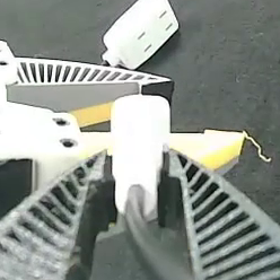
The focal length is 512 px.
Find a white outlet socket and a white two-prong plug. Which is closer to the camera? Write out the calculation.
White outlet socket: at (143, 29), depth ≈ 33.6 cm
White two-prong plug: at (141, 124), depth ≈ 12.3 cm
Comparison: 12.3 < 33.6
Answer: white two-prong plug
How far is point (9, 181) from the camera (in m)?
0.127
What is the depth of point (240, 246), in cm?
9.2
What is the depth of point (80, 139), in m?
0.137
